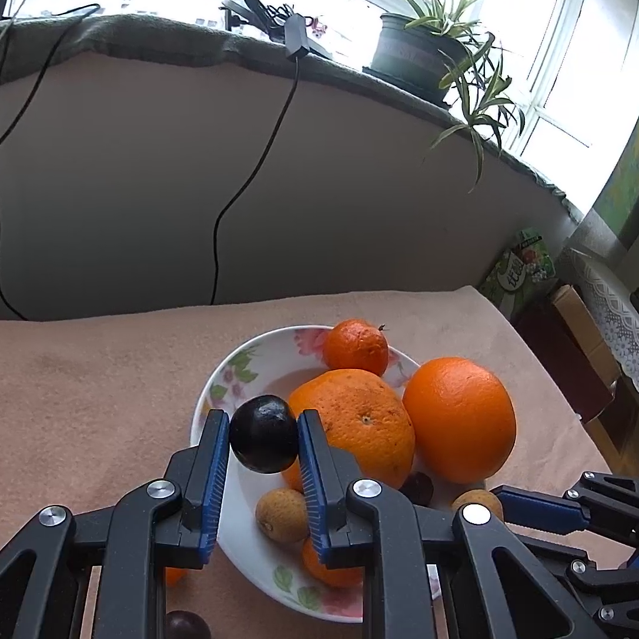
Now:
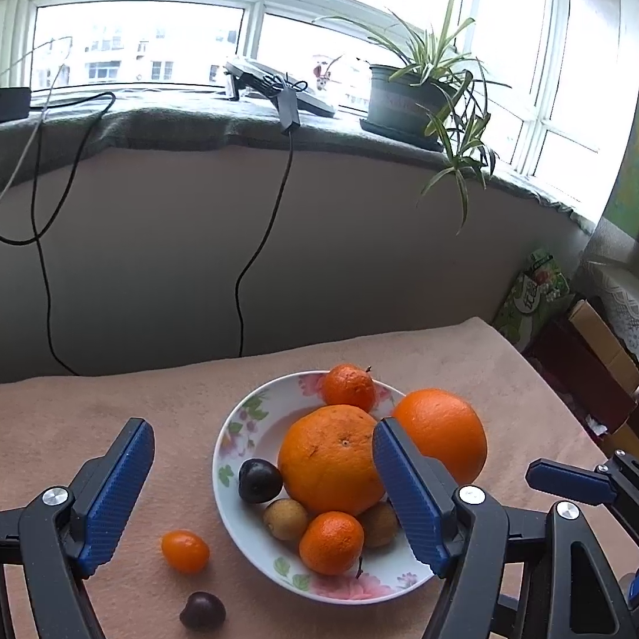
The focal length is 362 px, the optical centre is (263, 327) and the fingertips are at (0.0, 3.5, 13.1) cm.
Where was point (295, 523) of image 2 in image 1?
[300, 522]
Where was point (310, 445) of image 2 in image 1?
[322, 420]
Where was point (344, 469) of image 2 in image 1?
[366, 454]
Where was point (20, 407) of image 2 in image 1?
out of view
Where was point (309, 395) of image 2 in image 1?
[306, 355]
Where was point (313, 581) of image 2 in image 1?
[323, 595]
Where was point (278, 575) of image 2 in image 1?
[279, 590]
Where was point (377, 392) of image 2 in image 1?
[388, 357]
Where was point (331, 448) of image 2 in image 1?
[350, 426]
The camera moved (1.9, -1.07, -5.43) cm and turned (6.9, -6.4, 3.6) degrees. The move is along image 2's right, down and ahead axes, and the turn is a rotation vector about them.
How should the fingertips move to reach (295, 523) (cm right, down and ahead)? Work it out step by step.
Same point in image 1: (300, 522)
Lens distortion: noticeable, but triangulation still works here
With the camera's turn undone = (300, 522) rotated by (-6.9, 6.4, -3.6) degrees = (361, 583)
Disparity in x = 361 - 295 = 66 px
Pixels from centre = 361 - 263 = 98 px
Depth = (focal length × move right - pixels from centre × move ahead) / disparity = (362 × 1.9 - 98 × (-5.43)) / 66 = (687.8 - (-532.14)) / 66 = 1219.94 / 66 = 18.5 cm
Right of the camera ≈ 1.8 cm
Down from the camera ≈ 11.2 cm
From the fingertips = (right, down, depth) - fingertips = (1.8, 11.2, 18.5) - (0.0, 3.5, 13.1) = (1.8, 7.7, 5.4) cm
Between the fingers? no
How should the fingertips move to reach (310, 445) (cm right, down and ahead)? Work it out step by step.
Same point in image 1: (322, 420)
Lens distortion: small
With the camera's turn undone = (322, 420) rotated by (-6.9, 6.4, -3.6) degrees = (375, 466)
Disparity in x = 375 - 310 = 65 px
Pixels from centre = 375 - 263 = 112 px
Depth = (focal length × move right - pixels from centre × move ahead) / disparity = (362 × 1.9 - 112 × (-5.43)) / 65 = (687.8 - (-608.16)) / 65 = 1295.96 / 65 = 19.9 cm
Right of the camera ≈ 2.7 cm
Down from the camera ≈ 6.8 cm
From the fingertips = (right, down, depth) - fingertips = (2.7, 6.8, 19.9) - (0.0, 3.5, 13.1) = (2.7, 3.3, 6.8) cm
Between the fingers? no
